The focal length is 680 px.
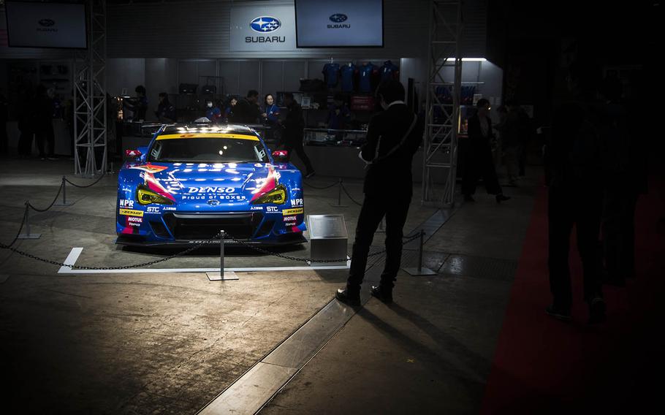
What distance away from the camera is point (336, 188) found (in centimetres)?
1411

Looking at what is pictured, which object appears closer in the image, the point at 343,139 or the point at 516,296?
the point at 516,296

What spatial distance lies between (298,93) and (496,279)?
42.2 feet

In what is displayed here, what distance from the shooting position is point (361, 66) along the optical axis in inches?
700

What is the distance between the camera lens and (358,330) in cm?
507

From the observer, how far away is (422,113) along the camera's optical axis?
15766 mm

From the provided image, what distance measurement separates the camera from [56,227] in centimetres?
887

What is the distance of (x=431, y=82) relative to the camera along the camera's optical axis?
1166 centimetres

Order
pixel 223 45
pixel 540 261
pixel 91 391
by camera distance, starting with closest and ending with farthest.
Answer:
pixel 91 391, pixel 540 261, pixel 223 45

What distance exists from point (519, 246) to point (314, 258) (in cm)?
292

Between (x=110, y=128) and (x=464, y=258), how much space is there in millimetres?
11473

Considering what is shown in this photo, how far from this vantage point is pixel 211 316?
528cm

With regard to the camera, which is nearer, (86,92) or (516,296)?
(516,296)

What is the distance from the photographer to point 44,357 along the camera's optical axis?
433 centimetres

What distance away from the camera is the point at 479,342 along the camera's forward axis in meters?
4.90

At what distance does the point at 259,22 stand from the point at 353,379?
51.0 feet

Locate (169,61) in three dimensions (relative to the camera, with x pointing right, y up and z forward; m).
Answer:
(-4.92, 4.39, 20.52)

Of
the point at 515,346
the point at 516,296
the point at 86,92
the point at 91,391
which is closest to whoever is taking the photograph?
the point at 91,391

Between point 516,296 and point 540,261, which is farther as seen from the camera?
point 540,261

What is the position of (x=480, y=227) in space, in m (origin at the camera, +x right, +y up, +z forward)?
(2.13, -0.29, 9.80)

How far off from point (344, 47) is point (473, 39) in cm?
308

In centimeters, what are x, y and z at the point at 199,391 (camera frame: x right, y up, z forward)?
(-76, -105, 388)

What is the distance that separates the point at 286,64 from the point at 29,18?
22.9 ft
